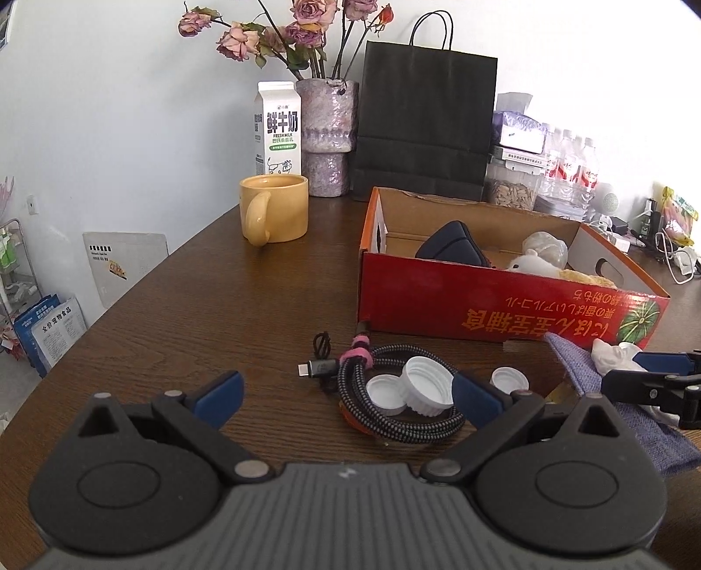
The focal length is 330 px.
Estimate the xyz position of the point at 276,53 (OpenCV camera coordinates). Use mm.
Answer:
(-132, -439, 474)

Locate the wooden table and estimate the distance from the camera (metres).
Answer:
(184, 306), 0.294 metres

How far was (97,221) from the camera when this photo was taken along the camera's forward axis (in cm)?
86.4

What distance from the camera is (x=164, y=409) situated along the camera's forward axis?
7.8 centimetres

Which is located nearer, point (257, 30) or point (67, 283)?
point (257, 30)

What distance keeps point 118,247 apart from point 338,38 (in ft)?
3.026

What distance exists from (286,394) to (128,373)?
0.131 m

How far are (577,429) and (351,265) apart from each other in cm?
33.1

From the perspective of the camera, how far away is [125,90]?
25.06 inches

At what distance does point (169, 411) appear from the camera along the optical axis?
0.254 ft

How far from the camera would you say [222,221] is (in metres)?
0.500

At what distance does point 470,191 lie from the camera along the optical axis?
589mm

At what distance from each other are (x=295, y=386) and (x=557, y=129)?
0.755 m

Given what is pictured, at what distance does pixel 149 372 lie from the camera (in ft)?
0.705

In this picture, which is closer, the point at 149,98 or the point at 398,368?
the point at 398,368

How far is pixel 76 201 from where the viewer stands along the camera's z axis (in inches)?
32.87

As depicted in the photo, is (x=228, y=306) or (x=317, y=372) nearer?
(x=317, y=372)

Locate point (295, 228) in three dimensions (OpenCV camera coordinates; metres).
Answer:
(-0.072, -0.087, 0.436)

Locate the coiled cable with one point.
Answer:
[394, 421]
